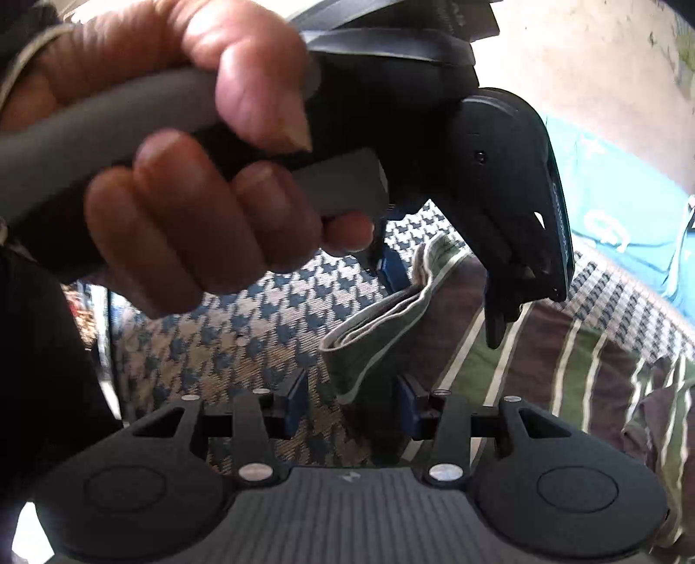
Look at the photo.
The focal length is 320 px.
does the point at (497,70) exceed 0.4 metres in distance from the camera Yes.
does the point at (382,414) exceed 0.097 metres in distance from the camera Yes.
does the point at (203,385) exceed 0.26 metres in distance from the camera No.
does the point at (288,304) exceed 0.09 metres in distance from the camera Yes.
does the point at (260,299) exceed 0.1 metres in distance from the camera Yes.
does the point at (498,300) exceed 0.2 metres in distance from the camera No.
